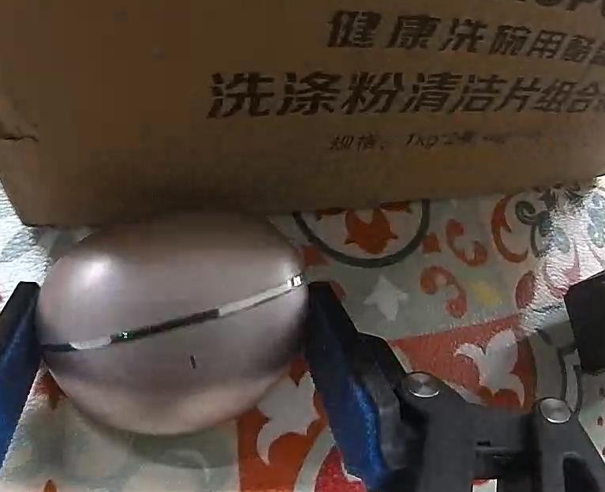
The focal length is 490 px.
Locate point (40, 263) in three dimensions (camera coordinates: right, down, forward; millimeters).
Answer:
(-73, 7, 123)

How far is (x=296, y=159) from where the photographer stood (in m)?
0.119

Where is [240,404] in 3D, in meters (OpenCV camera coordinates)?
(-0.012, 0.034, 0.101)

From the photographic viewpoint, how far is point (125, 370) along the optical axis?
0.088m

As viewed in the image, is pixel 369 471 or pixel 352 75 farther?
pixel 352 75

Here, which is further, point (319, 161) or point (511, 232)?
point (511, 232)

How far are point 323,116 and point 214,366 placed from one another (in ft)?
0.191

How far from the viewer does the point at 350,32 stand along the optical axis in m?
0.085

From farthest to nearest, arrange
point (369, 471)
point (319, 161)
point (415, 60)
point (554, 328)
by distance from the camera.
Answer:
point (554, 328) → point (319, 161) → point (415, 60) → point (369, 471)

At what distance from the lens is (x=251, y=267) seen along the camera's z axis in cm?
10.5

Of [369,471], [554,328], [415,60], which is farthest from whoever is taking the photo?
[554,328]

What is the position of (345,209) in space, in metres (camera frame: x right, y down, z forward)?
(0.014, -0.011, 0.154)

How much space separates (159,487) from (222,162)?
81 mm

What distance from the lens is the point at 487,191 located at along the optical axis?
165 millimetres

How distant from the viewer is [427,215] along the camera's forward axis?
0.523 feet

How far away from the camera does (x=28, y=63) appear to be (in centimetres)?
7.2

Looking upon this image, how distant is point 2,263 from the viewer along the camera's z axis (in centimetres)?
12.0

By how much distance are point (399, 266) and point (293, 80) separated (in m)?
0.074

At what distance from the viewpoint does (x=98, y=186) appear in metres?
0.110

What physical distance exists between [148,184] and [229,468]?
7.4 cm

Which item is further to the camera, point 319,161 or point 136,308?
point 319,161

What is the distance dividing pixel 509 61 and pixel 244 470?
0.378 feet

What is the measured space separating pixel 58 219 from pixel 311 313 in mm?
72
